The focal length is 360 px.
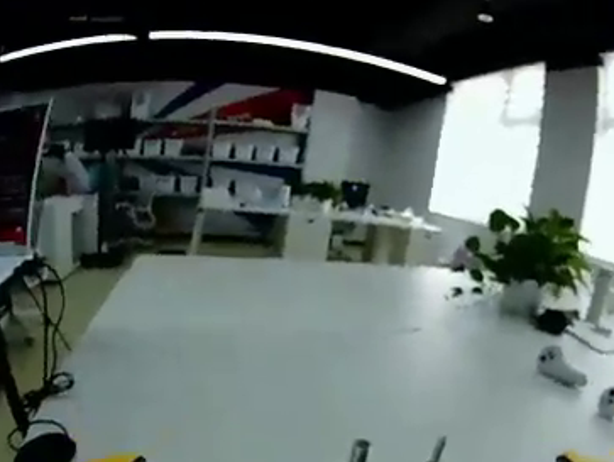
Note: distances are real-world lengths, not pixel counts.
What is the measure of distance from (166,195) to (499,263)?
5.323m

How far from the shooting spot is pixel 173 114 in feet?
17.802

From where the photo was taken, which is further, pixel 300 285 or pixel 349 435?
pixel 300 285

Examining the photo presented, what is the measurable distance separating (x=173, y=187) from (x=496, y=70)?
474.3 centimetres

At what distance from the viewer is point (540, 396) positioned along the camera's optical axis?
19.88 inches

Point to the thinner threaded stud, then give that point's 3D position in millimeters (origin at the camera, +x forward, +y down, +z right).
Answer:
[433,459], at (323, 252, 141)

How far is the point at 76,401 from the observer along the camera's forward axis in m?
0.391

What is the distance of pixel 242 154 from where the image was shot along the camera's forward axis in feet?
18.047

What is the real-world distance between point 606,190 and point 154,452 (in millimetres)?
2933

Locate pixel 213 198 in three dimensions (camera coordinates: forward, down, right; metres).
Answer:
(3.055, -0.297, -0.807)

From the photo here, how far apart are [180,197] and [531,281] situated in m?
5.328

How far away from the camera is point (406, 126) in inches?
207.68

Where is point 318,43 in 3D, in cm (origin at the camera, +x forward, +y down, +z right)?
(439.9, -257.3, 9.7)

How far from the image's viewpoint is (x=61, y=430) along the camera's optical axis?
0.327m

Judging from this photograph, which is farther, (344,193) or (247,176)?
(247,176)

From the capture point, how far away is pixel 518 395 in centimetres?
51.2

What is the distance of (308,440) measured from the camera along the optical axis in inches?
15.29

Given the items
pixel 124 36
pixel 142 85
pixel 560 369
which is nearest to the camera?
pixel 560 369
